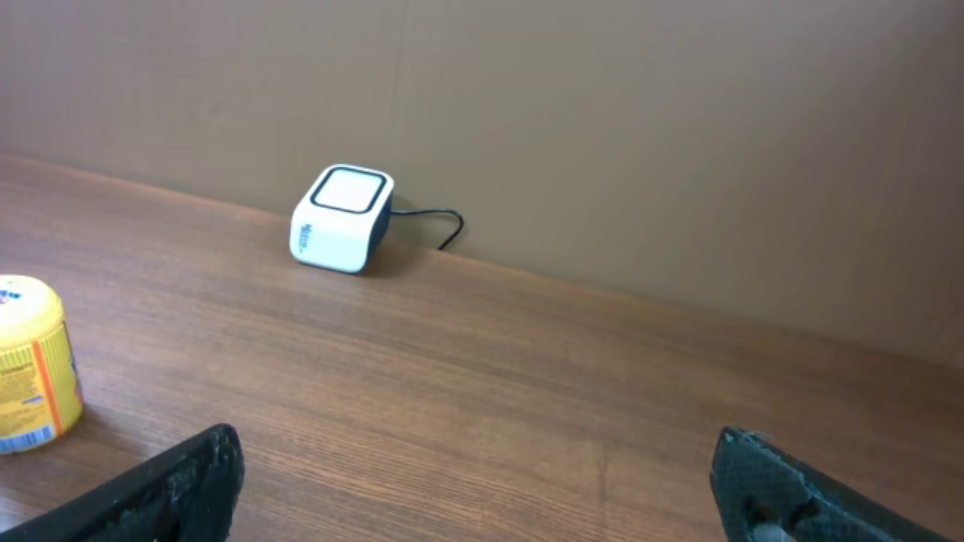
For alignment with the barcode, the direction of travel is left.
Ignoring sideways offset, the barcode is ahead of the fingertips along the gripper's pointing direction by 13.9 cm.
